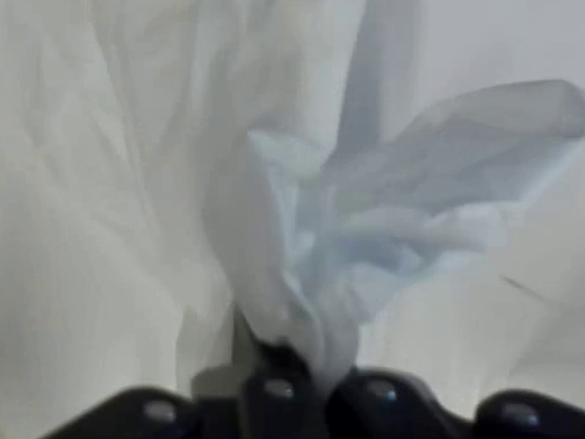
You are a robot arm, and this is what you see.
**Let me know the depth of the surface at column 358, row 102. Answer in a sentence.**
The camera sees the surface at column 358, row 102 at a depth of 257 millimetres.

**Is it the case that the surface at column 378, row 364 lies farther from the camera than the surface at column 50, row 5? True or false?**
true

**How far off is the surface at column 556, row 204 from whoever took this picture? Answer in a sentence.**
Seen from the camera, the surface at column 556, row 204 lies at a depth of 275 millimetres.

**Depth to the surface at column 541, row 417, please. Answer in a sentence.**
The distance from the camera to the surface at column 541, row 417 is 126 millimetres.

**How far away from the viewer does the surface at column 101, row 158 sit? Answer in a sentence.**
The distance between the camera and the surface at column 101, row 158 comes out to 239 millimetres.

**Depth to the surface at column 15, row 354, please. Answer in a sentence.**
The distance between the lens and the surface at column 15, row 354 is 245 millimetres.

